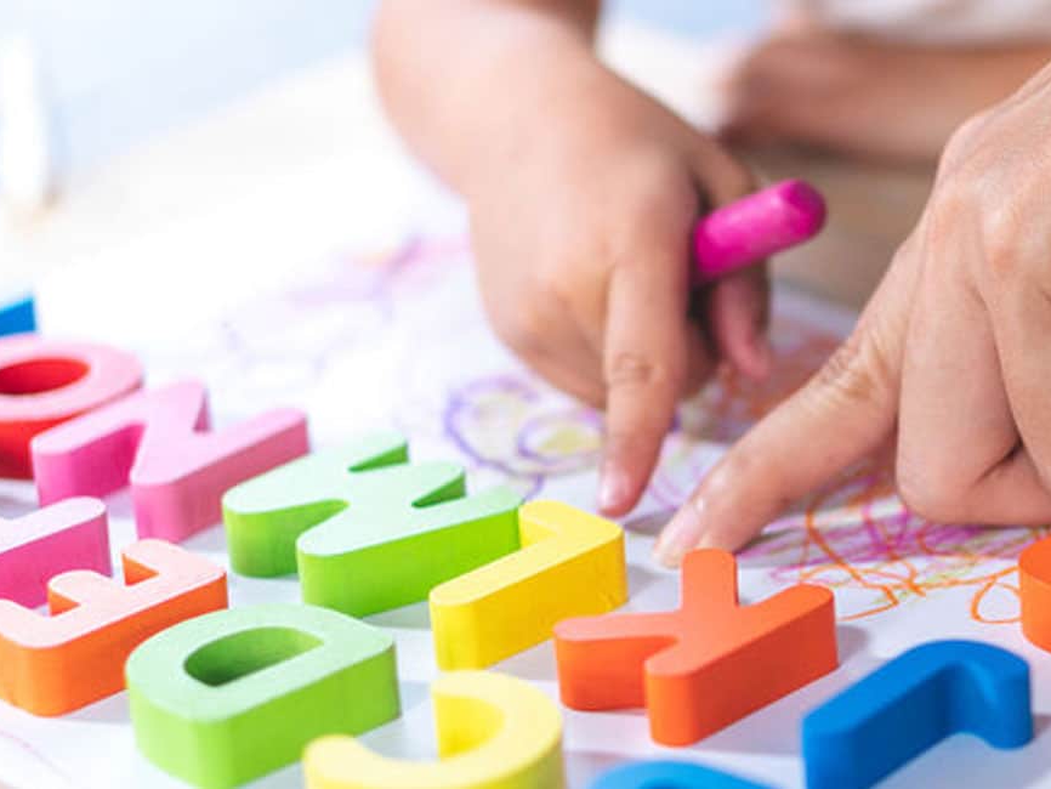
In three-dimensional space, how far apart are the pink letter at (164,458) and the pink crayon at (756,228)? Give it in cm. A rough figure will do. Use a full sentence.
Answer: As the crow flies, the pink letter at (164,458) to the pink crayon at (756,228) is 11 cm.
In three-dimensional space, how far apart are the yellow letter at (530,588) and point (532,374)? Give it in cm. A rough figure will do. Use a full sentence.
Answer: As the crow flies, the yellow letter at (530,588) to point (532,374) is 12 cm.
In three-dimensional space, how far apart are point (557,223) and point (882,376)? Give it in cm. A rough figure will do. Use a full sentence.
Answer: As the crow flies, point (557,223) to point (882,376) is 8 cm.
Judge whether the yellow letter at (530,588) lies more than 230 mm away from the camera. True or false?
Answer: True
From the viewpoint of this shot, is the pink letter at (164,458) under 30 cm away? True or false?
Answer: False
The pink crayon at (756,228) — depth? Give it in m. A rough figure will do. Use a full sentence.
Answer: The pink crayon at (756,228) appears at a camera distance of 0.56 m.
